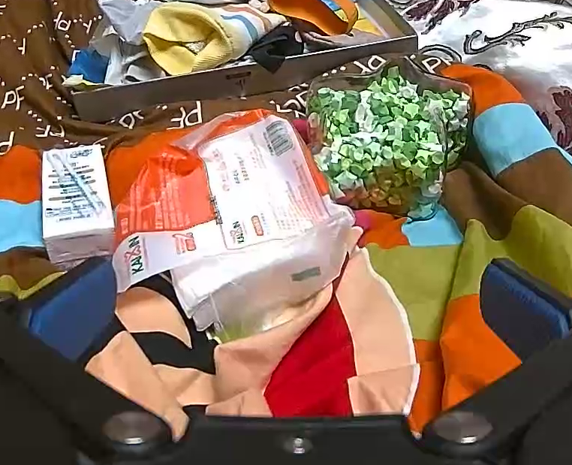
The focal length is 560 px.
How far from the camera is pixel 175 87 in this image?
1.786ft

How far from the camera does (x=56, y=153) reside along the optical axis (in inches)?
18.41

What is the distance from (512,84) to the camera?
47.0 cm

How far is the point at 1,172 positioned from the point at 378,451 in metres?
0.49

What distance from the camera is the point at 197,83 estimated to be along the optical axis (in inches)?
21.55

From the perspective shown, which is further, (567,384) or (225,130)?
(225,130)

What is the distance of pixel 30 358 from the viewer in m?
0.07

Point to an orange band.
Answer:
(305,0)

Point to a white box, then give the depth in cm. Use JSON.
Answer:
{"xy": [76, 195], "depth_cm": 42.0}

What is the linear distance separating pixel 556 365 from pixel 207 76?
20.44 inches

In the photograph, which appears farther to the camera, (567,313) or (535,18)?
(535,18)

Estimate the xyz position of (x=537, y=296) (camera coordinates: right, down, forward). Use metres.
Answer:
(0.050, 0.014, 0.104)

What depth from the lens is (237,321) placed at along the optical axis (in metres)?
0.35

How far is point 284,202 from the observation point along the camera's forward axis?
364 millimetres

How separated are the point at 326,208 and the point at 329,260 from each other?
0.04m

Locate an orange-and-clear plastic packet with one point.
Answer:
(237, 211)

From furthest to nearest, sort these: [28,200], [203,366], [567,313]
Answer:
[28,200]
[203,366]
[567,313]

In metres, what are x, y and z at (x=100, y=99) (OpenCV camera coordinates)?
(-0.193, -0.132, 0.539)

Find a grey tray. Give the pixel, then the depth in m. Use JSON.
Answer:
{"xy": [245, 83], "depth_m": 0.556}

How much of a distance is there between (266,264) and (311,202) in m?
0.06

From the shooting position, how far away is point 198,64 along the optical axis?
552 mm
